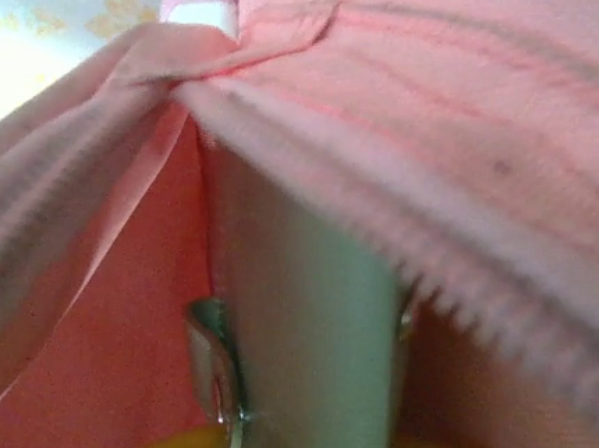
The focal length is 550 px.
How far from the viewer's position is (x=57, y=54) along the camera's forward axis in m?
0.392

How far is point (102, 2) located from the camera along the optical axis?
0.374 meters

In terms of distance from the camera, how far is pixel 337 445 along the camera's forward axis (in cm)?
7.0

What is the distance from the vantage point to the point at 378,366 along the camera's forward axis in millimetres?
68

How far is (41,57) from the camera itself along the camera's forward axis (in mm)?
389

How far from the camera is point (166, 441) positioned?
0.082m

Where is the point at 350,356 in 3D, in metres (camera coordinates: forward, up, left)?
(0.068, -0.017, -0.006)

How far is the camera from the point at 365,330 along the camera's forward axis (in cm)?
6.8

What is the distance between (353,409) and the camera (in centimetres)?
6.9

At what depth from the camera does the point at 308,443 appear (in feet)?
0.239
